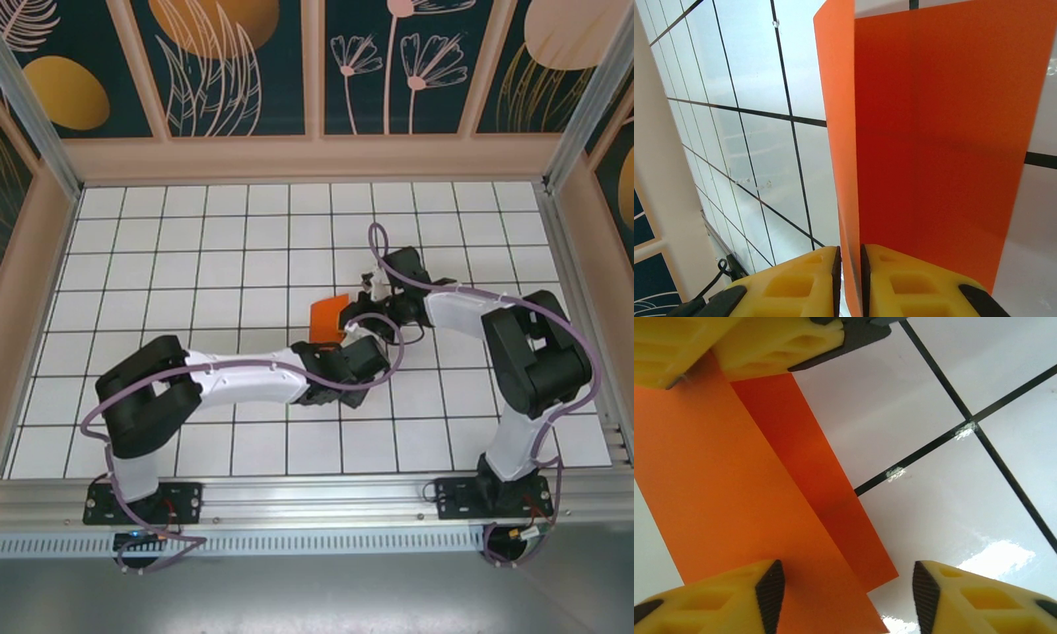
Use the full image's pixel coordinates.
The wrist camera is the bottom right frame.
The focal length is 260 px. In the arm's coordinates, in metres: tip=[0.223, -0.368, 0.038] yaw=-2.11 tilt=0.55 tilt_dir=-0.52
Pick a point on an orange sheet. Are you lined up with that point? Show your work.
Orange sheet: at (719, 489)
Going straight down, the gripper lands at: (848, 571)
Gap right in the picture ≈ -0.048 m
Gap up in the picture ≈ 0.031 m
Picture right, in the arm's axes = (cos(yaw), sin(yaw)) = (cos(-2.11), sin(-2.11)) = (-0.513, -0.858)
Picture up, in the arm's axes = (-sin(yaw), cos(yaw)) = (0.858, -0.513)
Move = gap right × picture right + gap up × picture up = -0.048 × (-0.513, -0.858) + 0.031 × (0.858, -0.513) = (0.051, 0.025) m
Goal = tip + move = (0.223, -0.368) + (0.051, 0.025) = (0.274, -0.343) m
Length of the move = √(0.051² + 0.025²) = 0.057 m
Lined up (within 0.02 m)? 0.057 ≥ 0.02, so no
